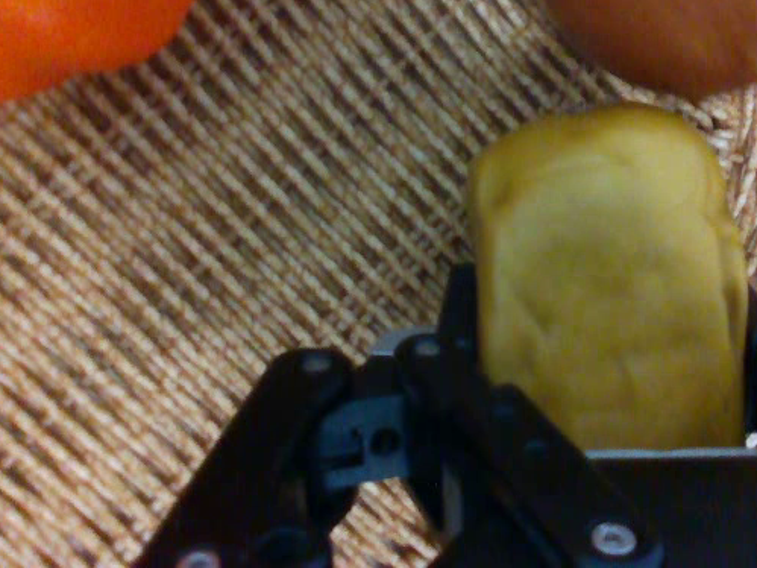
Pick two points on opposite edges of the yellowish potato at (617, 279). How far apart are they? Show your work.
Actual size ≈ 4.6 cm
Endpoints: (478, 290), (746, 269)
Size in pixels = √((746 - 478)² + (290 - 269)²) = 269 px
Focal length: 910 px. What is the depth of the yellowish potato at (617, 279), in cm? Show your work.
Distance from the camera = focal length · actual size / size in pixels = 910 · 4.6 / 269 = 15.6 cm
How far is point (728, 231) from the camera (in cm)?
16.0
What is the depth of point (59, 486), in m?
0.187
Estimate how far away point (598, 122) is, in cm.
16.4
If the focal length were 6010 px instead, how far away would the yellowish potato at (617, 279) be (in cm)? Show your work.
Distance from the camera = focal length · actual size / size in pixels = 6010 · 4.6 / 269 = 102.8 cm
